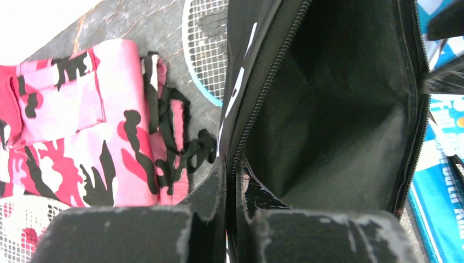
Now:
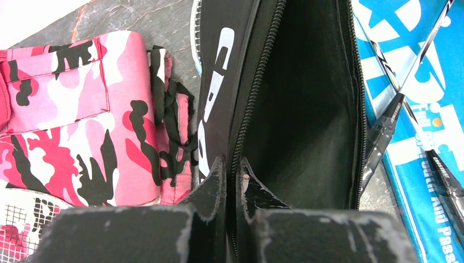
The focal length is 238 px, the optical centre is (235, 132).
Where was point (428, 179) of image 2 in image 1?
[450, 188]
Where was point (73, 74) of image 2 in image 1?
[72, 85]
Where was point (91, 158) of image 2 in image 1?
[93, 167]
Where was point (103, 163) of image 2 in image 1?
[103, 172]
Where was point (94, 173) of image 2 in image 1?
[96, 182]
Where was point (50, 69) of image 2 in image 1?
[52, 82]
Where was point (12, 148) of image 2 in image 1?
[26, 158]
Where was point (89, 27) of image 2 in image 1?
[88, 36]
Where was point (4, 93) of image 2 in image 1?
[15, 107]
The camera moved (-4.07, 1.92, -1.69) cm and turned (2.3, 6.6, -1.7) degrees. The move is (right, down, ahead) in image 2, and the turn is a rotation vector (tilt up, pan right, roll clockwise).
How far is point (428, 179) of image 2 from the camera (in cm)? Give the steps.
Match in image 1: (450, 188)
Lens distortion: small
Without the rotation = (450, 188) rotated by (-2.3, -6.6, 1.7) degrees = (405, 198)
Parallax in x = 405 − 428 = -23 px
Pixels from centre = 405 − 235 = 170 px
Depth = (focal length × move right − pixels from centre × move ahead) / parallax = (238 × (-4.07) − 170 × (-1.69)) / (-23) = (-968.66 − (-287.3)) / (-23) = -681.36 / (-23) = 29.6 cm
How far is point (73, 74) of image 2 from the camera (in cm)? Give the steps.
Match in image 1: (72, 85)
Lens distortion: small
Without the rotation = (72, 85) rotated by (-2.3, -6.6, 1.7) degrees = (31, 85)
Parallax in x = 31 − 73 = -42 px
Pixels from centre = 31 − 235 = -204 px
Depth = (focal length × move right − pixels from centre × move ahead) / parallax = (238 × (-4.07) − (-204) × (-1.69)) / (-42) = (-968.66 − 344.76) / (-42) = -1313.42 / (-42) = 31.3 cm
